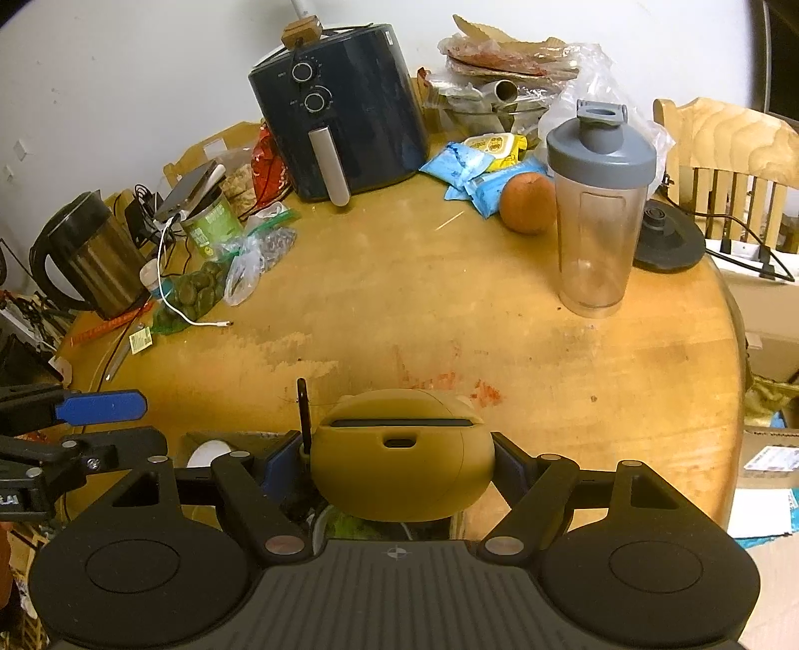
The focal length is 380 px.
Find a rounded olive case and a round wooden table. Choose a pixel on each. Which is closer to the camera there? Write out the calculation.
Rounded olive case: at (402, 450), depth ~ 11.3 cm
Round wooden table: at (400, 300), depth ~ 42.4 cm
Compare the depths: 11.3 < 42.4
Closer: rounded olive case
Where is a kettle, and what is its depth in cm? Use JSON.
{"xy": [90, 255], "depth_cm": 51.9}
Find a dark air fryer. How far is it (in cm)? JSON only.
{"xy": [345, 105], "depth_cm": 48.6}
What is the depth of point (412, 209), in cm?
54.4
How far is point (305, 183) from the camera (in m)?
0.613
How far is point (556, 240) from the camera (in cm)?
42.0
